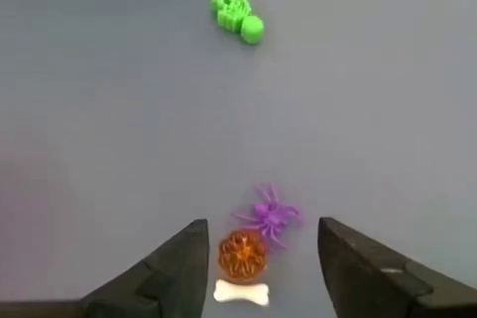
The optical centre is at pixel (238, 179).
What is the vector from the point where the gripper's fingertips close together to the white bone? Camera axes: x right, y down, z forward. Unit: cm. (-1.4, 3.5, 4.1)
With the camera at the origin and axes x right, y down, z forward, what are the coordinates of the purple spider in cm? (1.7, 2.1, 16.2)
